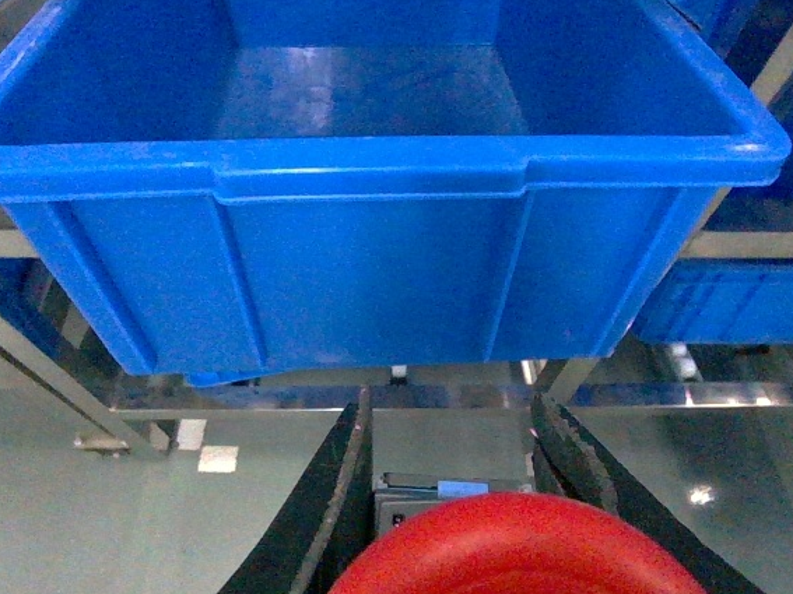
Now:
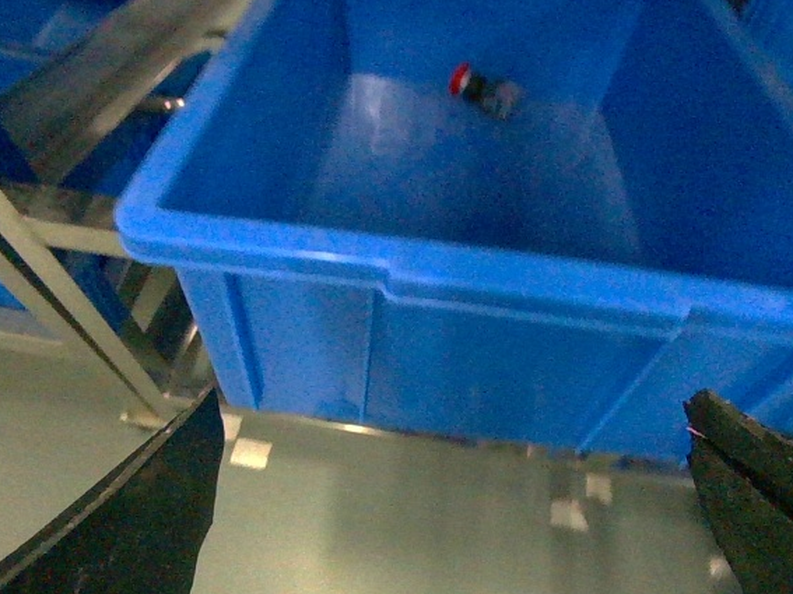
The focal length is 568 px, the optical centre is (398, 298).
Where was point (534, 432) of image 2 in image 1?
[435, 343]
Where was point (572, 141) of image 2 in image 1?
[470, 81]
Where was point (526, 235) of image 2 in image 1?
hidden
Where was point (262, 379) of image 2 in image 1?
[144, 332]
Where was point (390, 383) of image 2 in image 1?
[273, 312]
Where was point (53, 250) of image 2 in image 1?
out of view
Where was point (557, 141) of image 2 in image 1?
[454, 83]
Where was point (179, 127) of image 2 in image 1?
out of view
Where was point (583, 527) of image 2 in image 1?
hidden
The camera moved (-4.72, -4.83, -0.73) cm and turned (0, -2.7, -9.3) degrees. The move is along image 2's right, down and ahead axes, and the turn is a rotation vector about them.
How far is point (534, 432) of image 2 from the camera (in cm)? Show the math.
Match in image 1: (435, 343)
Lens distortion: small
With the camera's turn undone = (435, 343) rotated by (0, 2.7, 9.3) degrees = (454, 351)
Shift in y = 351 - 432 = -81 px
Pixels from centre = 351 - 298 = 53 px
Depth = (focal length · move down - pixels from centre · move ahead) / shift = (568 · (-4.83) - 53 · (-0.73)) / (-81) = (-2743.44 - (-38.69)) / (-81) = -2704.75 / (-81) = 33.4 cm
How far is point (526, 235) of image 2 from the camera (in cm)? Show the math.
Match in image 1: hidden, so can't triangulate
Depth ≈ 53.1 cm
